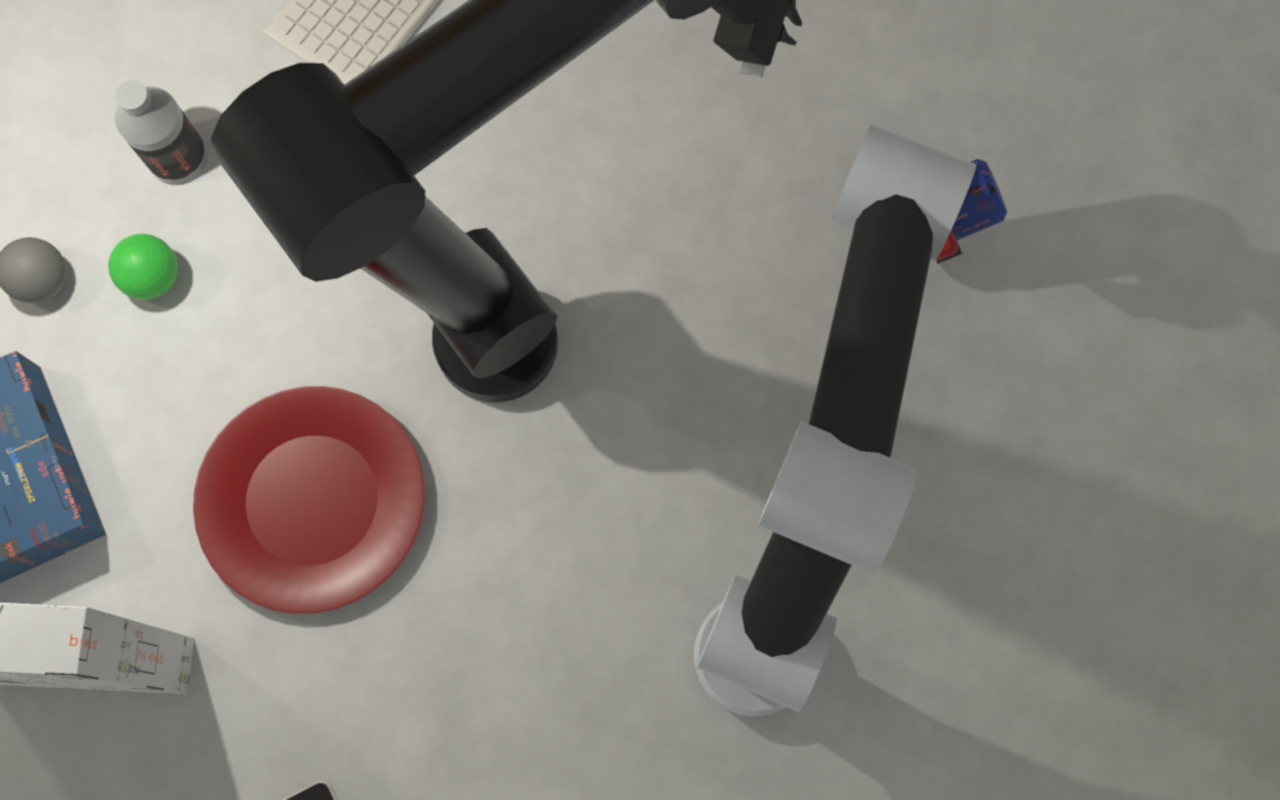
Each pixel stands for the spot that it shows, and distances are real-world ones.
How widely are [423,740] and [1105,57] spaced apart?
1008 millimetres

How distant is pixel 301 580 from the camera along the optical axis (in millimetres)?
1409

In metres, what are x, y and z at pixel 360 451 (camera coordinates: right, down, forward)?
(-0.280, 0.052, 1.446)

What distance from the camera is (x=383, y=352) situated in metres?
1.476

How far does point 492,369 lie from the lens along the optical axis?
53.27 inches

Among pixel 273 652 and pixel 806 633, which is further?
pixel 273 652

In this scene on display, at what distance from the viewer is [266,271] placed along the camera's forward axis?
149.8cm

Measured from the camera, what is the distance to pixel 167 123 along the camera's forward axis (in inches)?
55.88

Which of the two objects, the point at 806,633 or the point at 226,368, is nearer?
the point at 806,633

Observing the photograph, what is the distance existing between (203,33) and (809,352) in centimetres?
73.9

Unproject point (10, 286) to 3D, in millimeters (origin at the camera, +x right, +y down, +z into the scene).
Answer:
(-625, -113, 1436)

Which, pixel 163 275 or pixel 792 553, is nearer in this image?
pixel 792 553

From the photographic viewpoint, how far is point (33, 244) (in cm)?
144.2

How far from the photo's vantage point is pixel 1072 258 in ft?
4.928

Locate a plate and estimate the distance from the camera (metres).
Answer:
(308, 499), 1.435 metres

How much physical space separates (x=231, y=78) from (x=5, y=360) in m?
0.383

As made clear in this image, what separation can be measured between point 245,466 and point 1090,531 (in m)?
0.841

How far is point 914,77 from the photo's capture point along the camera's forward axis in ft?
5.094
